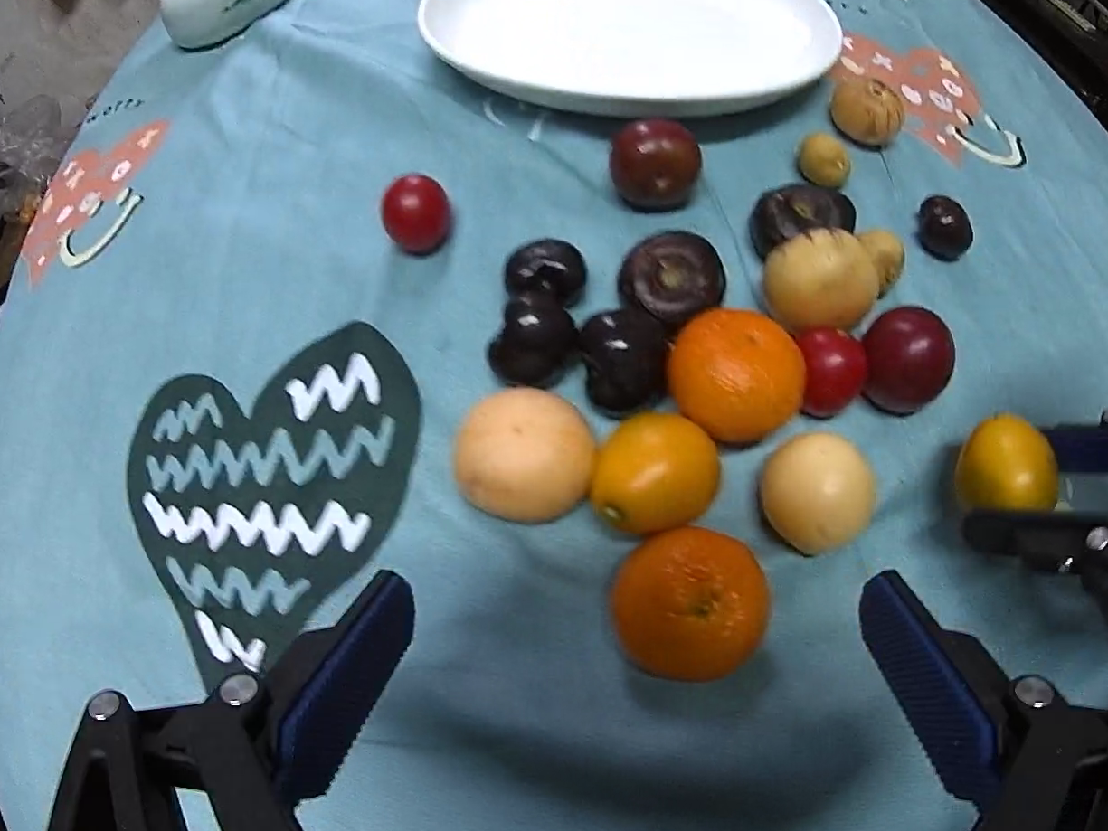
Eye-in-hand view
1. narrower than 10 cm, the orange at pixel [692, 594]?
yes
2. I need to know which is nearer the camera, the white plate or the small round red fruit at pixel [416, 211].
the small round red fruit
